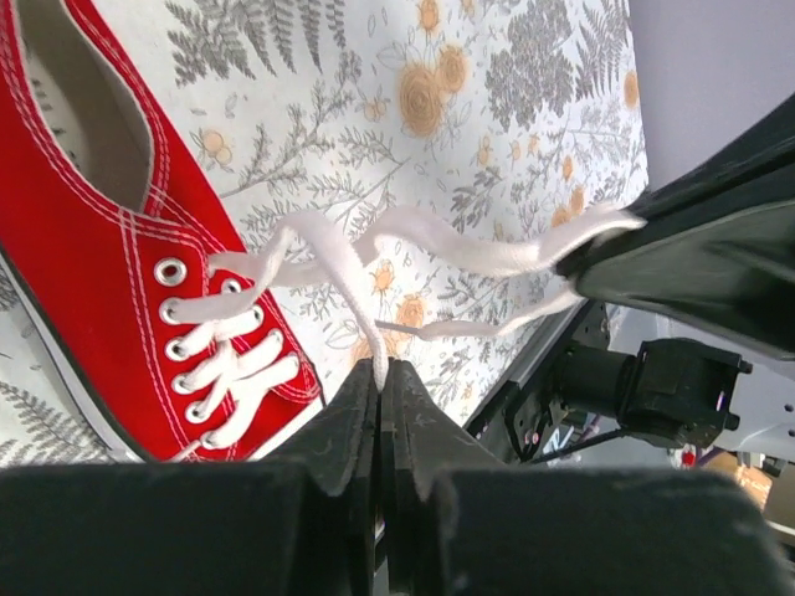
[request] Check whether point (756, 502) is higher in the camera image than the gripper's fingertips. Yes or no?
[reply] No
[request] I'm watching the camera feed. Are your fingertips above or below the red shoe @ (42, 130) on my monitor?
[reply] Below
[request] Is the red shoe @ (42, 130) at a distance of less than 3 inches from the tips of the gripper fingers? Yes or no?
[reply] No
